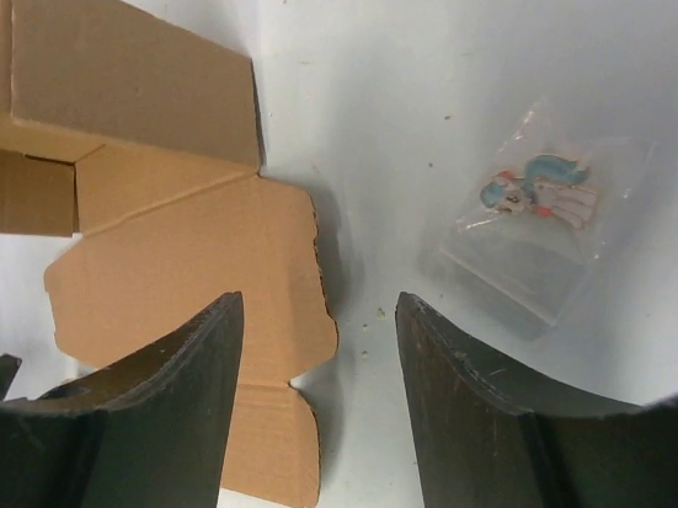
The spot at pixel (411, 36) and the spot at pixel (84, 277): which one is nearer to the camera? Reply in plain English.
The spot at pixel (411, 36) is closer to the camera.
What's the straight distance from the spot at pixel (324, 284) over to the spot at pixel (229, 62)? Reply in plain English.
It's about 100 millimetres.
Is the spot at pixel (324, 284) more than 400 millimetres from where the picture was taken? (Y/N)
N.
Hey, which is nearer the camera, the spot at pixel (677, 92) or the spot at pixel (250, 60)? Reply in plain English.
Should be the spot at pixel (677, 92).
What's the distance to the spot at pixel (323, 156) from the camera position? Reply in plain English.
Roughly 189 millimetres from the viewpoint.
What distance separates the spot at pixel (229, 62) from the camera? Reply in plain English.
195 millimetres, roughly.
